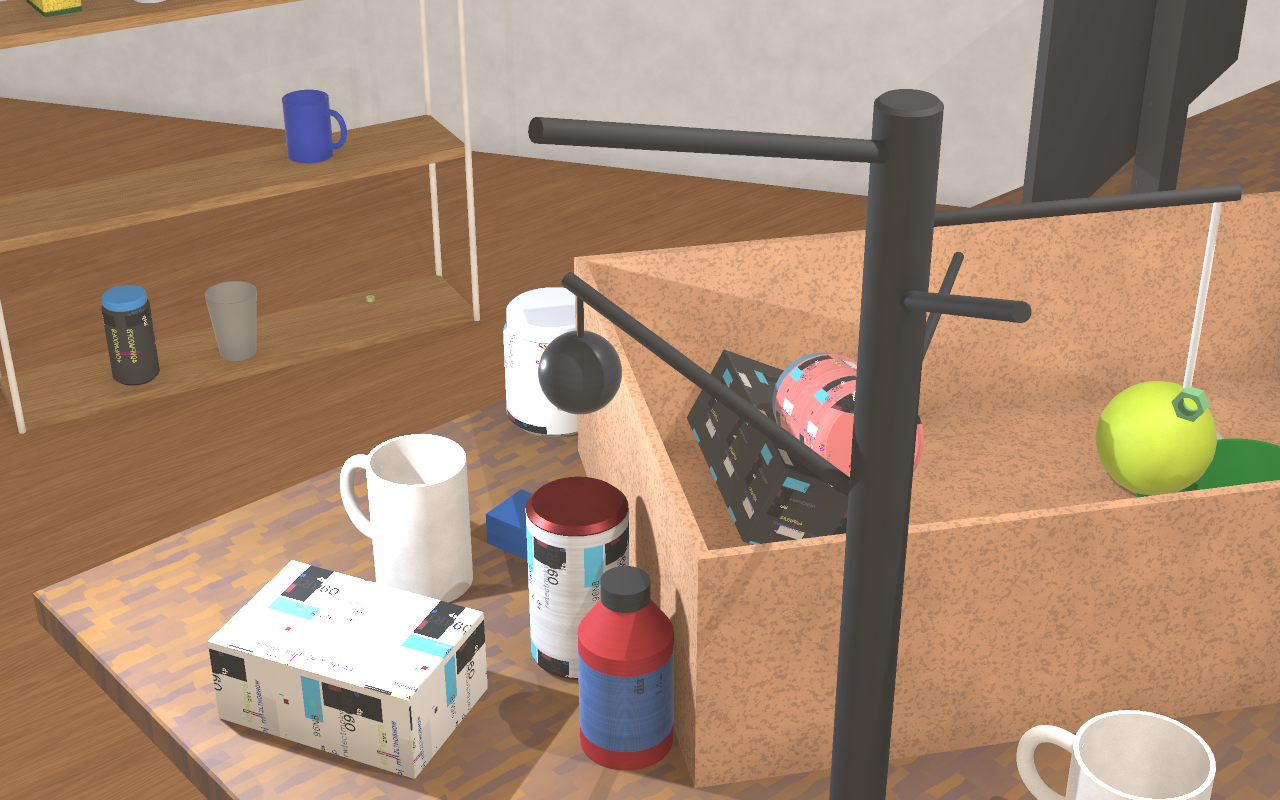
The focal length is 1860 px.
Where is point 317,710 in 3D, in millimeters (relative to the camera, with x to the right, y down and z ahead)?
(-199, 192, 1151)

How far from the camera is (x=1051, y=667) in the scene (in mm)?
1149

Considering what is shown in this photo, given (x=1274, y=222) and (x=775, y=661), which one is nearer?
(x=775, y=661)

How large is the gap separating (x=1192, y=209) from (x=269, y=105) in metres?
2.76

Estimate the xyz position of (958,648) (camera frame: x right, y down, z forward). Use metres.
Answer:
(0.192, 0.150, 1.126)

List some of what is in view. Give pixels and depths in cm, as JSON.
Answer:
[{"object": "nut", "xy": [1186, 411], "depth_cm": 81.3}, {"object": "mug", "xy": [1124, 759], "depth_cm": 108.9}]

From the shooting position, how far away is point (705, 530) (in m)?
1.37

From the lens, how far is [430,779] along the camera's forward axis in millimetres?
1145

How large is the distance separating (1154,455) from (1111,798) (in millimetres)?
265

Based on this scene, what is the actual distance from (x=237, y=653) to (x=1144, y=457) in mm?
589

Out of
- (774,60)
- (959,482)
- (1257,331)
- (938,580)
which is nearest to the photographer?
(938,580)

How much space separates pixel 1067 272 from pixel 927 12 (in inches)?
80.19

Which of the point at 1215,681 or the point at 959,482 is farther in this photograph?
the point at 959,482

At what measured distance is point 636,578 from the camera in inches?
43.96

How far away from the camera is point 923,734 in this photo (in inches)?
45.47

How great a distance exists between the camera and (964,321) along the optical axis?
1.48 metres

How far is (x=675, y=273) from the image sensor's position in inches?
55.37

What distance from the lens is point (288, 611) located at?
3.900ft
